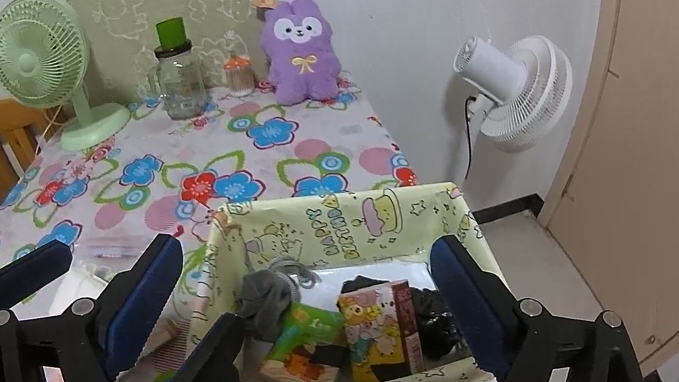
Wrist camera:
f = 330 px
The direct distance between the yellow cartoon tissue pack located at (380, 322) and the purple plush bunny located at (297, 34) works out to 50.9 cm.
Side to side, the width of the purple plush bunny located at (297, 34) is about 11.7 cm.
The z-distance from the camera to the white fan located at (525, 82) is 57.6 cm.
